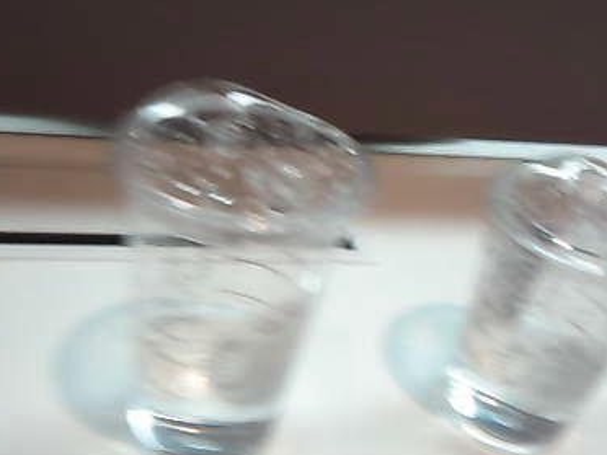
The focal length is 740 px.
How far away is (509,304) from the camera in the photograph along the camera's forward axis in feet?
1.07

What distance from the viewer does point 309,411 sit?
1.207ft

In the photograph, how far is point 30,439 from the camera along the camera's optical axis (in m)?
0.33

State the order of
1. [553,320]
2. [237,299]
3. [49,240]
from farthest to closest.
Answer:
[49,240] > [553,320] > [237,299]

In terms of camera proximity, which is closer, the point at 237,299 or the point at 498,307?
the point at 237,299

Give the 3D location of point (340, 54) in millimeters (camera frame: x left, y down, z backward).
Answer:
(-28, -131, -568)

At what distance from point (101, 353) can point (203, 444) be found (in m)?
0.09

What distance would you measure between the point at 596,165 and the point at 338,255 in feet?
0.61

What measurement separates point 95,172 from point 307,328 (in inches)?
8.35

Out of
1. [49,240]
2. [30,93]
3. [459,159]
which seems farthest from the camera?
[459,159]

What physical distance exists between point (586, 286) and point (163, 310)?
17.0cm

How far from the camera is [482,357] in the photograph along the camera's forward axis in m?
0.35

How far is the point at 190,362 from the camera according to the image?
0.922ft

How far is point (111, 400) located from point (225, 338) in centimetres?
11.3

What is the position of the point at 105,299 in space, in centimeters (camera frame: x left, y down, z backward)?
(11.2, 4.1, -41.9)

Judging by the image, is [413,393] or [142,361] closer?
[142,361]

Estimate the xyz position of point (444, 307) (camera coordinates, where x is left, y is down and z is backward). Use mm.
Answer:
(-89, 50, -462)

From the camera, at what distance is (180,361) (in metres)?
0.28

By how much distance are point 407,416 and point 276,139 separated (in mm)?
171

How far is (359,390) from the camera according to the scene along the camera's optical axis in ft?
1.27

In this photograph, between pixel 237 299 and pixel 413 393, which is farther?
pixel 413 393

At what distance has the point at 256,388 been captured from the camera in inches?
11.72

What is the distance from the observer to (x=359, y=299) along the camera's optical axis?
1.495ft
